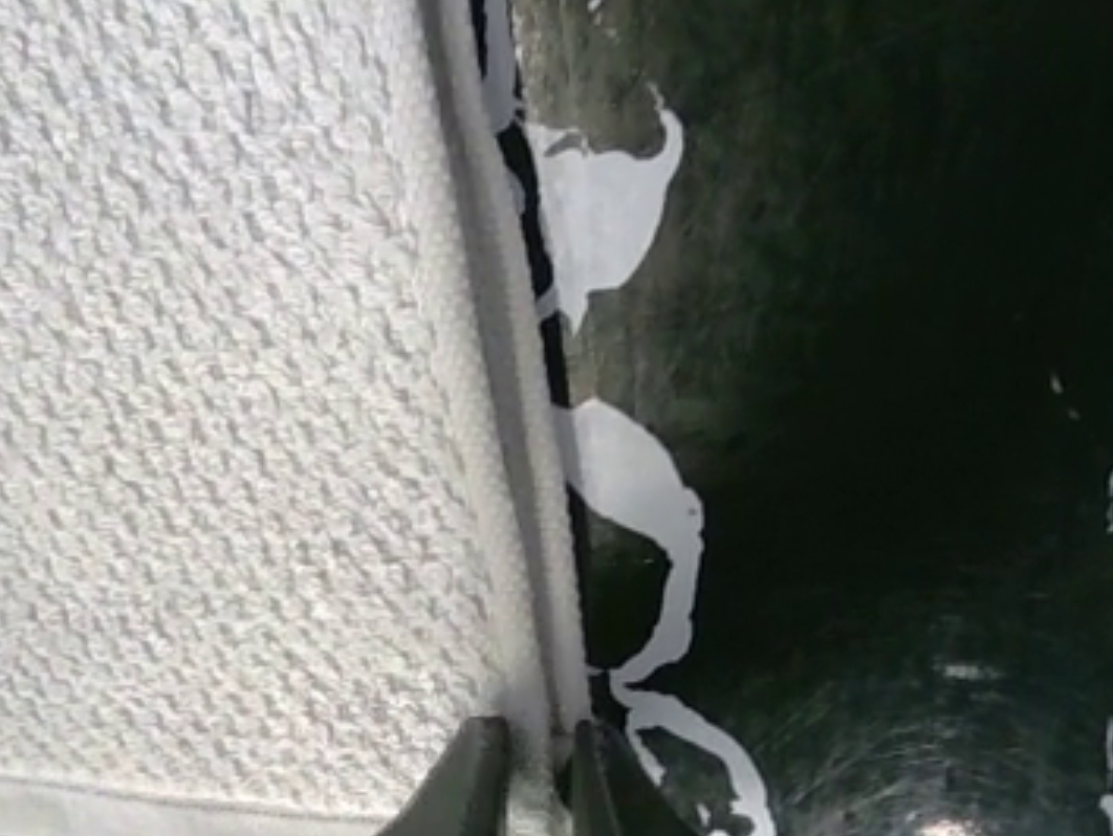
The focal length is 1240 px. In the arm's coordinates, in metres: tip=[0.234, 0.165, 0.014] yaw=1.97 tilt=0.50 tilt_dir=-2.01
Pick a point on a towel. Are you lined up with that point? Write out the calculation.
Towel: pixel (42, 388)
Spot straight below the gripper: (542, 746)
Gap right in the picture ≈ -0.062 m
Gap up in the picture ≈ 0.040 m
Picture right, in the arm's axes = (cos(yaw), sin(yaw)) = (cos(1.97), sin(1.97)) = (-0.389, 0.921)
Picture up, in the arm's axes = (-sin(yaw), cos(yaw)) = (-0.921, -0.389)
Move = gap right × picture right + gap up × picture up = -0.062 × (-0.389, 0.921) + 0.040 × (-0.921, -0.389) = (-0.013, -0.073) m
Goal = tip + move = (0.234, 0.165) + (-0.013, -0.073) = (0.221, 0.092) m
Distance to move = √((-0.013)² + (-0.073)²) = 0.074 m
Lined up (within 0.02 m)? 0.074 ≥ 0.02, so no
